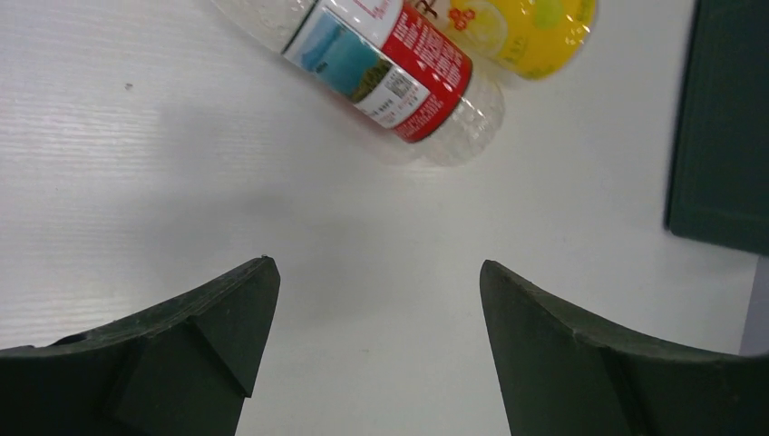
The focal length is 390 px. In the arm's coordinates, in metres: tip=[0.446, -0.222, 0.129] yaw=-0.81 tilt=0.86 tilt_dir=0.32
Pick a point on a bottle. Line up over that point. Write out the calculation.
Bottle: pixel (364, 43)
Going straight down, the gripper lands at: (303, 225)
Error right in the picture ≈ 0.017 m
Error up in the picture ≈ 0.097 m
Picture right, in the arm's axes = (cos(yaw), sin(yaw)) = (cos(-0.81), sin(-0.81)) = (0.689, -0.724)
Picture up, in the arm's axes = (-sin(yaw), cos(yaw)) = (0.724, 0.689)
Move = error right × picture right + error up × picture up = 0.017 × (0.689, -0.724) + 0.097 × (0.724, 0.689) = (0.082, 0.055) m
Goal = tip + move = (0.446, -0.222) + (0.082, 0.055) = (0.528, -0.167) m
Length of the move = √(0.082² + 0.055²) = 0.099 m
Lined up before moving (within 0.02 m)? 0.099 ≥ 0.02, so no
